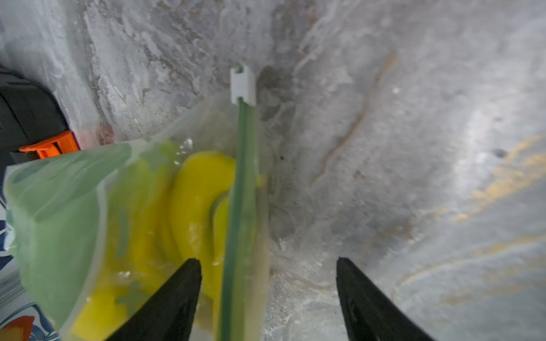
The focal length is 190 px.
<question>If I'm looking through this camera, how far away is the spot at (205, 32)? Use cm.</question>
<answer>about 9.8 centimeters</answer>
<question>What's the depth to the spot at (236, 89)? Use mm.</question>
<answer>about 97 millimeters</answer>
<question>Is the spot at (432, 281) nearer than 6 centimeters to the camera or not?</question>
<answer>no</answer>
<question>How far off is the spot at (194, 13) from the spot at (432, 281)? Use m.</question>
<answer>about 0.176 meters</answer>
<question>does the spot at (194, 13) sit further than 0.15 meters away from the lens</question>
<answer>no</answer>
